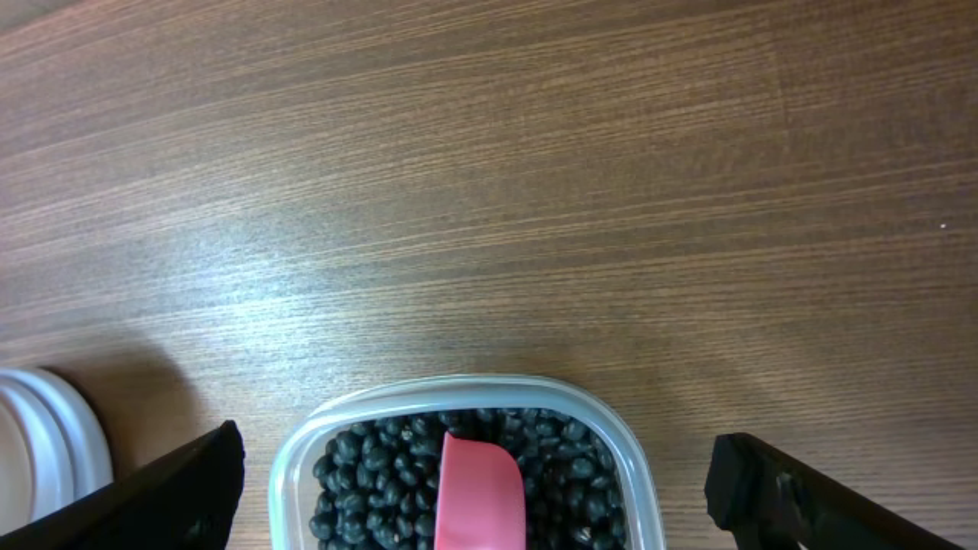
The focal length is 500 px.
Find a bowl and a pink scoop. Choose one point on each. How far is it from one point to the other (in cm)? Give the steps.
Bowl: pixel (466, 390), depth ≈ 19.5 cm
Pink scoop: pixel (480, 524), depth ≈ 18.5 cm
Gap in the image plane ≈ 4.9 cm
Depth gap = 19.5 − 18.5 = 1.0 cm
Total distance = √(gap in the image plane² + depth gap²) = √(4.9² + 1.0²) = 5.0 cm
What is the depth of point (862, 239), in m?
0.225
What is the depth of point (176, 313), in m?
0.320
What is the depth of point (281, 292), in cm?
30.0
